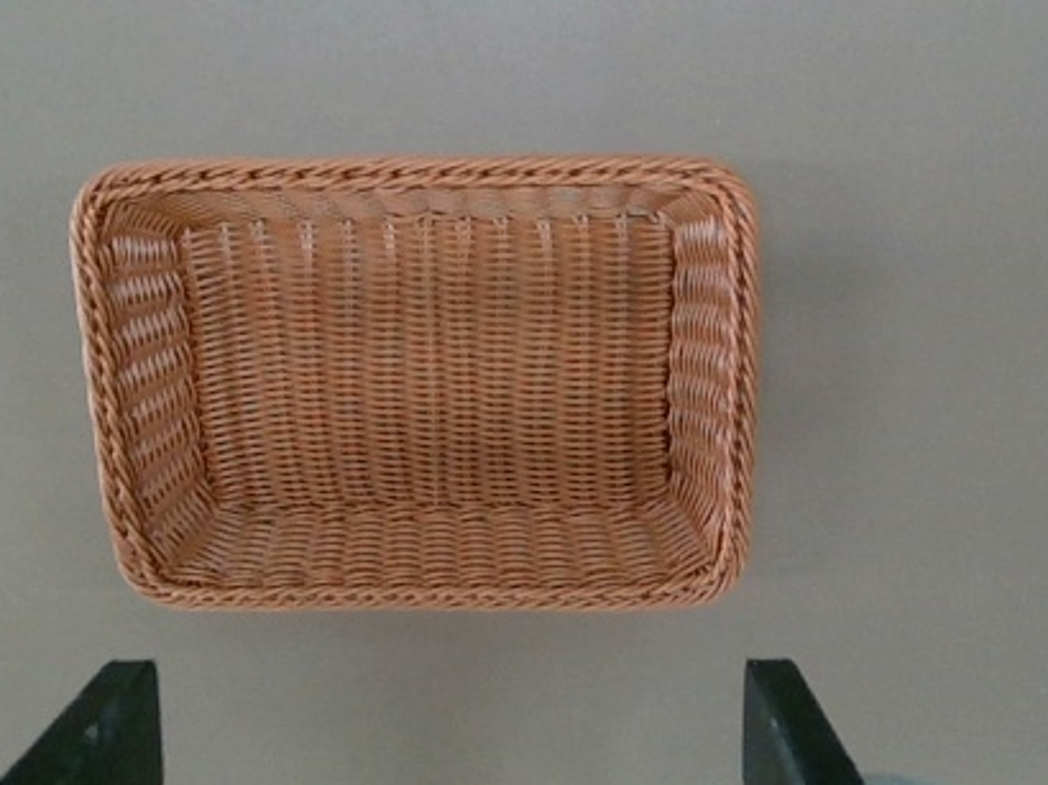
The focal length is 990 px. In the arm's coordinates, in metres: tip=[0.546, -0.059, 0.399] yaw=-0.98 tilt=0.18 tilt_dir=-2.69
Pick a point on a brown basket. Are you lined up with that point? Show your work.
Brown basket: at (392, 384)
Going straight down, the gripper lands at: (514, 234)
Error right in the image ~ -0.072 m
Error up in the image ~ -0.086 m
Image right, in the arm's axes = (cos(yaw), sin(yaw)) = (cos(-0.98), sin(-0.98)) = (0.557, -0.830)
Image up, in the arm's axes = (-sin(yaw), cos(yaw)) = (0.830, 0.557)
Move = error right * image right + error up * image up = -0.072 * (0.557, -0.830) + (-0.086) * (0.830, 0.557) = (-0.111, 0.012) m
Target = tip + move = (0.546, -0.059) + (-0.111, 0.012) = (0.435, -0.047) m
Length of the move = sqrt((-0.111)**2 + 0.012**2) = 0.112 m
Lined up (within 0.02 m)? 0.112 >= 0.02, so no
